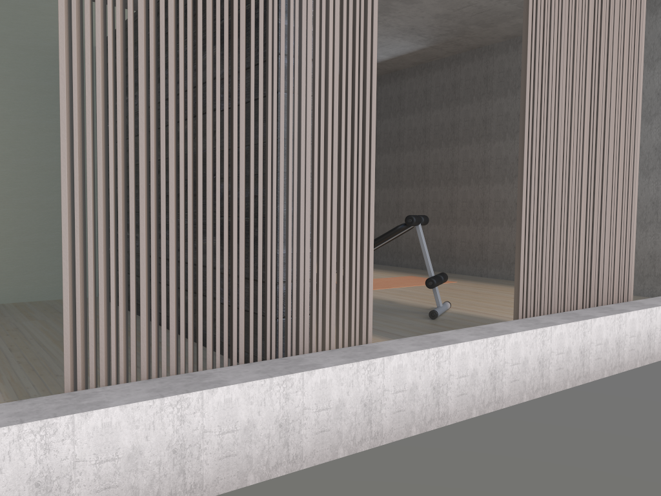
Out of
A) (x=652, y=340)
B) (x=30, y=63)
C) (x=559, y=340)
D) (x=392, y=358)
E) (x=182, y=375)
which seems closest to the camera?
(x=182, y=375)

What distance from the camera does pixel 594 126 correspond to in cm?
307

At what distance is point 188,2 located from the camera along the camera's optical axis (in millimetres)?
1711

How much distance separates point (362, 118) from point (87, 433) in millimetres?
1418

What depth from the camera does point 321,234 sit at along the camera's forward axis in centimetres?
204

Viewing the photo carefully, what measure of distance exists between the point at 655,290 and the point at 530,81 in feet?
11.7

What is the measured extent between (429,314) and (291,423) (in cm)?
250

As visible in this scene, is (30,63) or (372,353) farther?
(30,63)

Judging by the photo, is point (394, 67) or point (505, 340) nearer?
point (505, 340)

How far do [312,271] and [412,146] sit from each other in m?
6.11

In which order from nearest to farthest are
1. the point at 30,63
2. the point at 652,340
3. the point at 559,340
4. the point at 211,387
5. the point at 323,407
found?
the point at 211,387 → the point at 323,407 → the point at 559,340 → the point at 652,340 → the point at 30,63

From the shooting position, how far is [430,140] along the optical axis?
24.9 feet

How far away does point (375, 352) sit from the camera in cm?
204

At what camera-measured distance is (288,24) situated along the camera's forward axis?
1964mm

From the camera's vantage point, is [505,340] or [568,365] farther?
[568,365]

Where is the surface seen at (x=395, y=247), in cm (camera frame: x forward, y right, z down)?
(820, 93, 0)

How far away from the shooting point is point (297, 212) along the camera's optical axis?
2046 mm

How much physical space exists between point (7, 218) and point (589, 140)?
13.9ft

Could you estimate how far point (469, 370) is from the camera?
2.25m

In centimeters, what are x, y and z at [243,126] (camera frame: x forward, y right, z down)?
(184, -28, -39)

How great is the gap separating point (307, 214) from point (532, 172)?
1321 mm

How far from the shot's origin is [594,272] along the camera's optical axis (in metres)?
3.14

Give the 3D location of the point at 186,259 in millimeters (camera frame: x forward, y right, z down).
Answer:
(3374, -846, 70)
